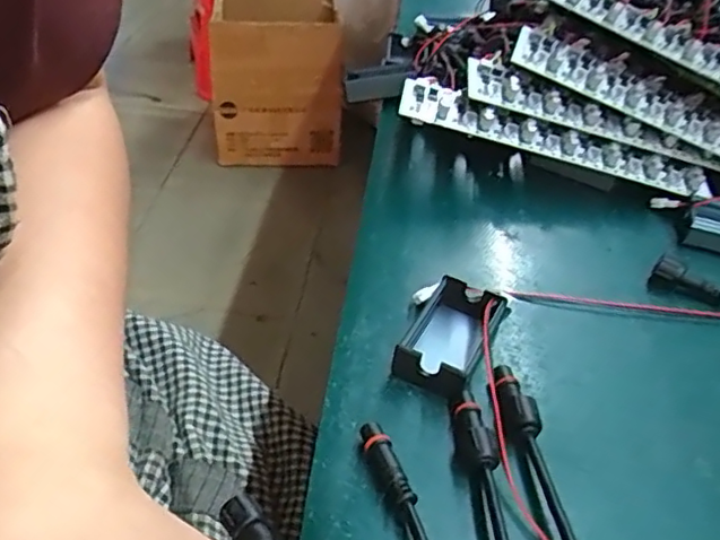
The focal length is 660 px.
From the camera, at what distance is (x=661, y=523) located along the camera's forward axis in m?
0.223

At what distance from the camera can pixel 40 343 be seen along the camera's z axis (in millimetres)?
177

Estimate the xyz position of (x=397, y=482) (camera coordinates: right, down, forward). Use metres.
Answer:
(0.012, 0.072, 0.219)

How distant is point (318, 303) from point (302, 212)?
1.148 ft

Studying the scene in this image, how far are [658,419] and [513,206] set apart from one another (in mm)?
148

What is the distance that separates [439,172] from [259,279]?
3.344 ft

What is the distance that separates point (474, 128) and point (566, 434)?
183 mm

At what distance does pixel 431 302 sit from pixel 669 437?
0.109 metres

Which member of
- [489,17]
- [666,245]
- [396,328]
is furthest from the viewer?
[489,17]

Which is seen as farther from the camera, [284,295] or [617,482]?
[284,295]

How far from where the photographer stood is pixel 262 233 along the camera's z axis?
1.521 m

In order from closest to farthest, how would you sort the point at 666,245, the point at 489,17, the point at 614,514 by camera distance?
the point at 614,514 → the point at 666,245 → the point at 489,17

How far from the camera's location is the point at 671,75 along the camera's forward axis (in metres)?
0.399

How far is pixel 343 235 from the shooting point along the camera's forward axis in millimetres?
1438

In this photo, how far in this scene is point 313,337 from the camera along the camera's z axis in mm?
1233

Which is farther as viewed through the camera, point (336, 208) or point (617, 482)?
point (336, 208)

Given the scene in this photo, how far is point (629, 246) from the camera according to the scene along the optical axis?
348 mm

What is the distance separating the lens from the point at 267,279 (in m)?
1.385

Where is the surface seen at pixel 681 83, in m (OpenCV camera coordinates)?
(0.186, -0.108, 0.400)

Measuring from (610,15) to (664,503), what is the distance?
292 mm

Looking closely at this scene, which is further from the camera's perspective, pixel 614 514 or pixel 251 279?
pixel 251 279

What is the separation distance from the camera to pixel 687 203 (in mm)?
365

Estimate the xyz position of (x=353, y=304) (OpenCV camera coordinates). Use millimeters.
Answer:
(-3, 15, 289)
